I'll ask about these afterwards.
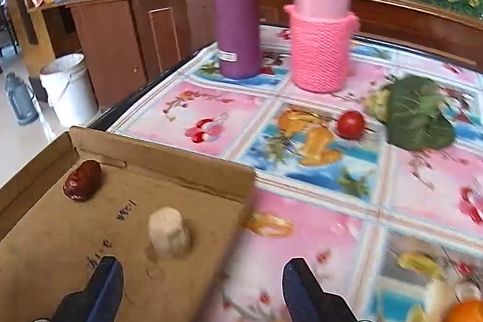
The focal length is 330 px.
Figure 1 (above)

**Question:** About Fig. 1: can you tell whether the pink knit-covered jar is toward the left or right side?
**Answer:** Right

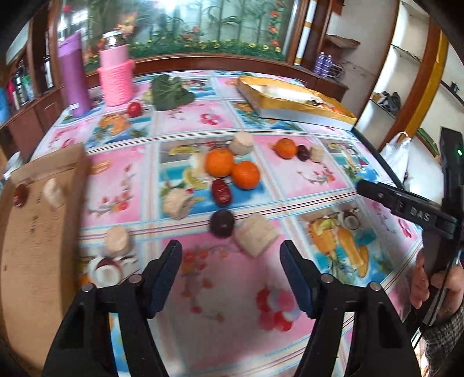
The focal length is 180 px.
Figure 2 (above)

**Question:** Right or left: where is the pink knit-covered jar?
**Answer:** Left

